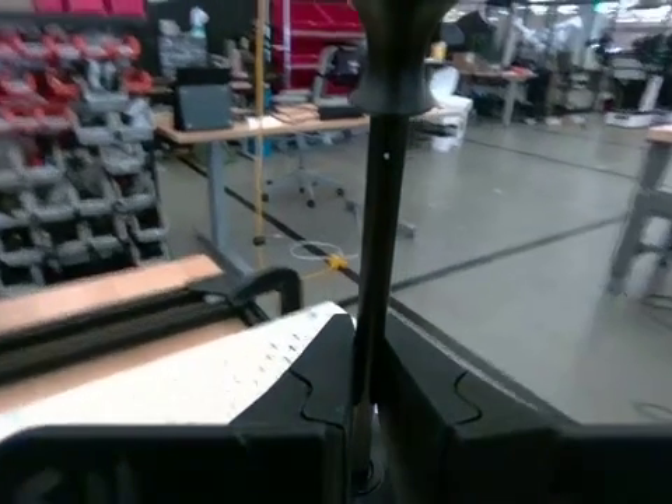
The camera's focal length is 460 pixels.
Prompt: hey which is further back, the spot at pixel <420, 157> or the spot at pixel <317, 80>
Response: The spot at pixel <420, 157>.

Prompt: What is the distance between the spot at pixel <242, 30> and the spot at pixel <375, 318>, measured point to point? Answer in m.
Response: Approx. 4.95 metres.

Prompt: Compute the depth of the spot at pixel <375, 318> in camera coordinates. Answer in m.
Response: Approx. 0.09 metres.

